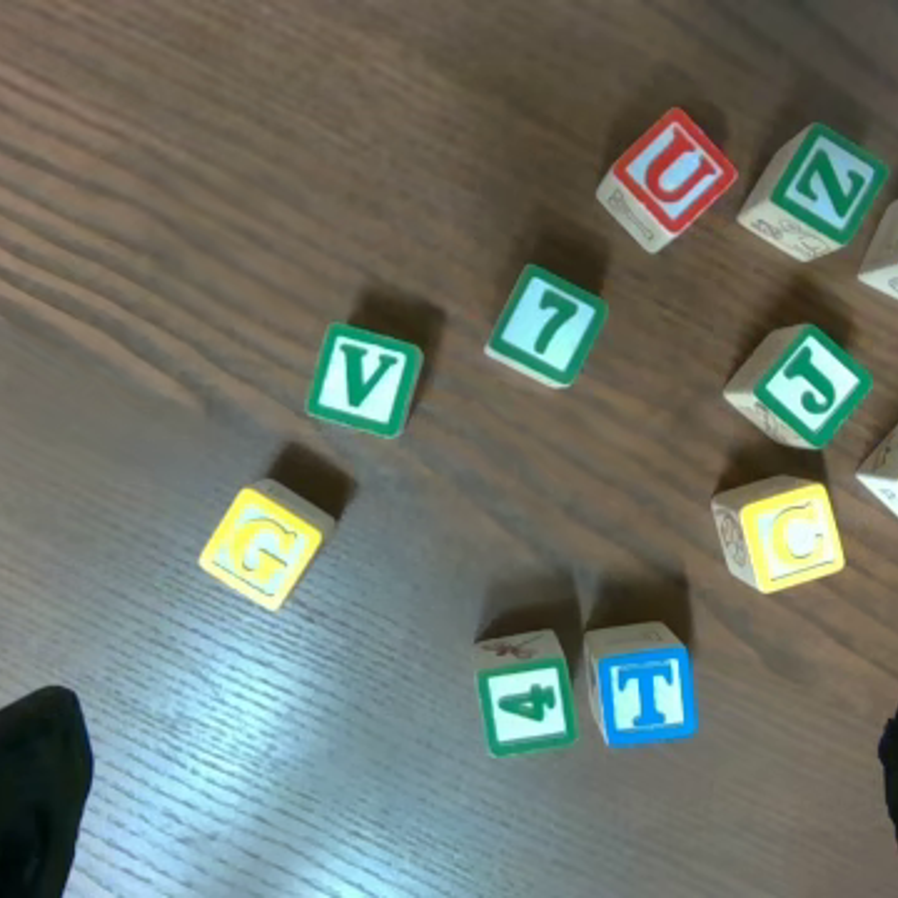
**In this photo, which way should my eyes move to go from the B-sided cube at (x=799, y=387) to the yellow cube at (x=270, y=532), right or left?
Options: left | right**
left

**Trimming one side off the image so that the B-sided cube at (x=799, y=387) is cut out, which side goes, the right or left?
Options: right | left**
right

**If this image is rotated 90 degrees clockwise, would the yellow cube at (x=270, y=532) end up below or above the gripper?
Options: above | below**
above

